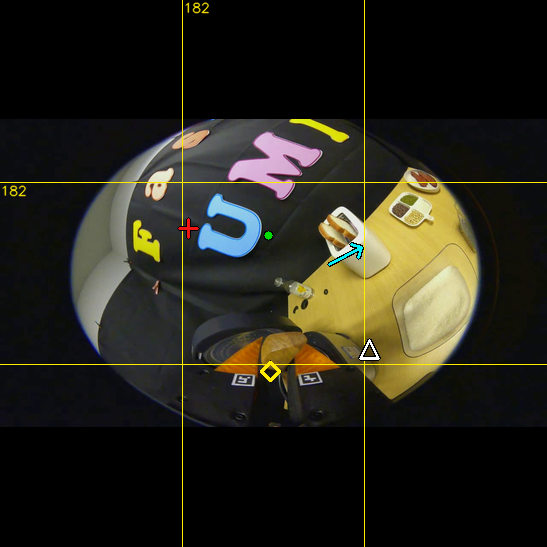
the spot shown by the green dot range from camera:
60.5cm
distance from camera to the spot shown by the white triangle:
25.5cm
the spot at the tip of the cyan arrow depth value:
28.1cm
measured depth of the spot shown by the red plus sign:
56.3cm
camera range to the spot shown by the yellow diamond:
8.6cm
